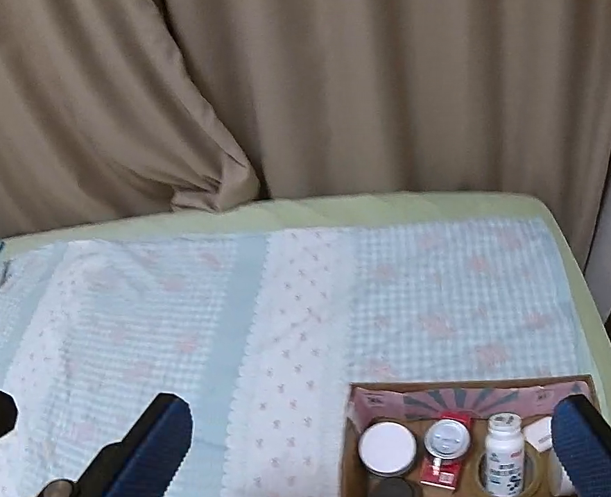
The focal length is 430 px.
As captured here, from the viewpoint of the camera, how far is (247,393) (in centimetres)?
63.3

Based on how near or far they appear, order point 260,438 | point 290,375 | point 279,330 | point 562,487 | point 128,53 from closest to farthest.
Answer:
point 562,487
point 260,438
point 290,375
point 279,330
point 128,53

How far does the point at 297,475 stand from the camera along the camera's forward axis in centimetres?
52.2

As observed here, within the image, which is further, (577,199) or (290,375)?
(577,199)

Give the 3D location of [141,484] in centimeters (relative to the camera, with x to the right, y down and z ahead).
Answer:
(-3.9, 5.1, 8.0)

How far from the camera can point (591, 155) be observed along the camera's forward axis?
73.1cm

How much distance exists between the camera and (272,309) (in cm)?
74.3

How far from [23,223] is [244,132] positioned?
86.1 centimetres

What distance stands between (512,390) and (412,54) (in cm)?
65.4

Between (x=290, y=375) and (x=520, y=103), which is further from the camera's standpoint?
(x=520, y=103)

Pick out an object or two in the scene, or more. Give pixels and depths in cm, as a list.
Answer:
- white-lidded jar [386,447]: 47.0 cm
- white bottle [504,463]: 40.2 cm
- silver-lidded tin [446,439]: 43.7 cm
- tape roll [485,496]: 40.5 cm
- black-lidded jar [394,495]: 43.0 cm
- red packet [438,477]: 44.1 cm

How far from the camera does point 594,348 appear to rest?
542 mm

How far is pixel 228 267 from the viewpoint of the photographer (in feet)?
2.761

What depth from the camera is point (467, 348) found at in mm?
601

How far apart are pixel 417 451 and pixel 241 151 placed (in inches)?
27.08

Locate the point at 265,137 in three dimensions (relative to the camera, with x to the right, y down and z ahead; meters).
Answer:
(-0.091, -0.245, 0.913)

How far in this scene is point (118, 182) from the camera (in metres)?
1.096

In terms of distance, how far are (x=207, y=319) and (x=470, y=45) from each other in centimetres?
72.6
